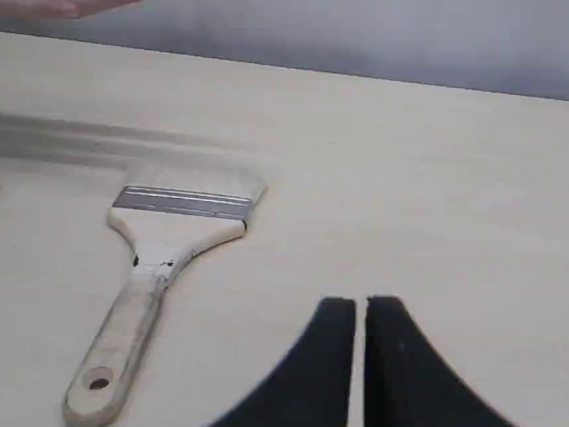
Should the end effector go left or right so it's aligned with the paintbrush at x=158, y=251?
left
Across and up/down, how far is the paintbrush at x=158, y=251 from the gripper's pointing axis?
12.9 cm to the left; 9.8 cm down
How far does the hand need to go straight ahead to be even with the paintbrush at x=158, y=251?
24.6 cm
